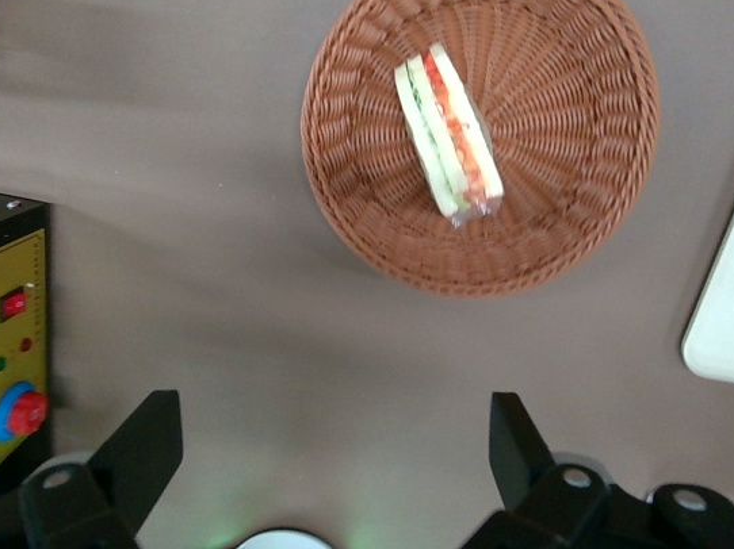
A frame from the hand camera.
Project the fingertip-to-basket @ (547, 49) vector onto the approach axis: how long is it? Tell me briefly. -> 318 millimeters or so.
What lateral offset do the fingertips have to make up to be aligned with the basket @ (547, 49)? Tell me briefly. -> Just about 160 millimeters to the right.
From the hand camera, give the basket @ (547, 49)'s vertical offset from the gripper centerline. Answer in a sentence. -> Shift 159 millimeters up to line up.
